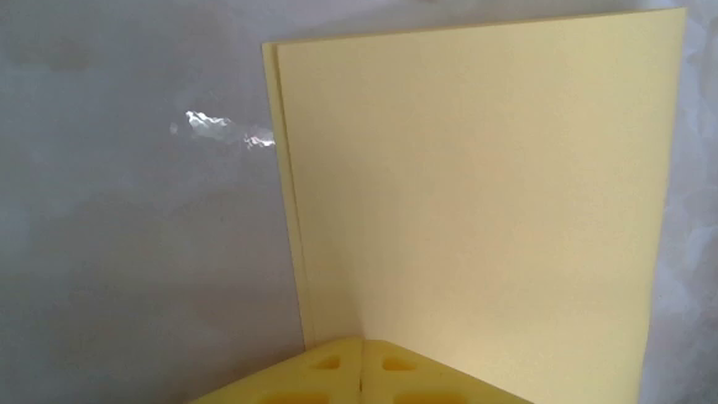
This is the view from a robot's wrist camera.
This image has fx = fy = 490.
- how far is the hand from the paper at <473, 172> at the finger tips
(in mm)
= 43
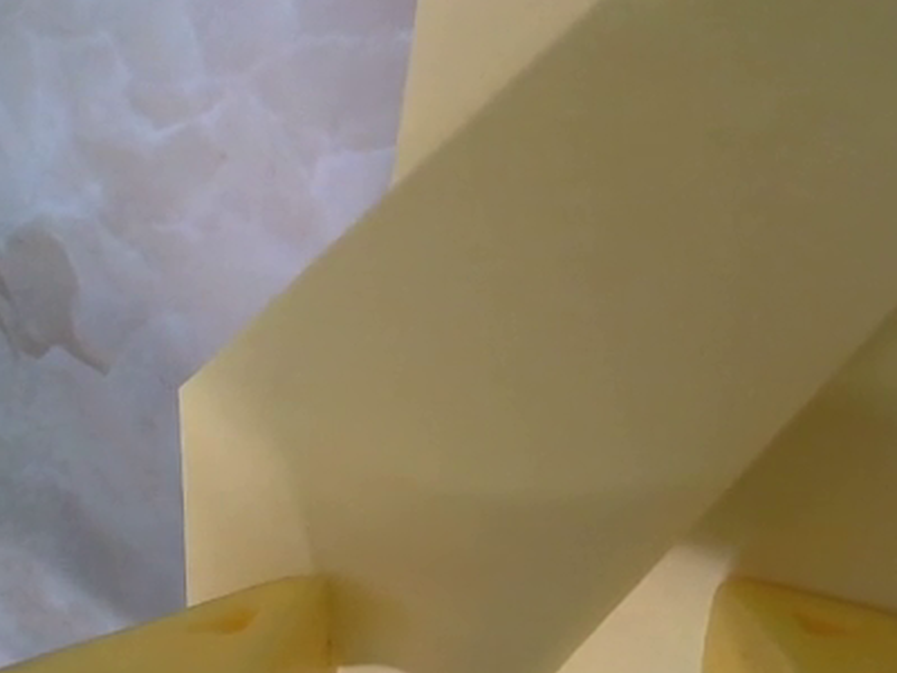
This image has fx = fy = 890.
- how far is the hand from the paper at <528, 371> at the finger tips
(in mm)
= 31
